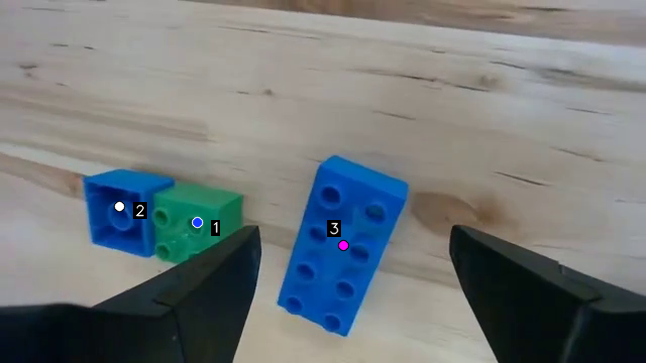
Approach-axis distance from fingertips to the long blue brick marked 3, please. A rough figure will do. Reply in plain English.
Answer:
Ignoring sideways offset, the long blue brick marked 3 is ahead of the fingertips along the gripper's pointing direction by 8 millimetres.
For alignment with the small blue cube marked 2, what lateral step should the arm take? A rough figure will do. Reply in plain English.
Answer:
To be in line with the small blue cube marked 2, the fingertips should slide 102 millimetres to the left.
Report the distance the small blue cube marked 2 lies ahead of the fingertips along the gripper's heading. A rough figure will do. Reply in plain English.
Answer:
For the fingertips to be even with the small blue cube marked 2, the arm must advance 34 millimetres.
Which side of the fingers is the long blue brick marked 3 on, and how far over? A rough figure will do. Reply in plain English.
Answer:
For the fingers to line up with the long blue brick marked 3, the hand should shift 5 millimetres to the left.
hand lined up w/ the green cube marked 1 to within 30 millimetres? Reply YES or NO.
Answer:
NO
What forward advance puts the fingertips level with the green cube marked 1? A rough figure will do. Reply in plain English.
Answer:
The forward offset of the green cube marked 1 from the gripper's fingertips along the approach axis is 27 millimetres.
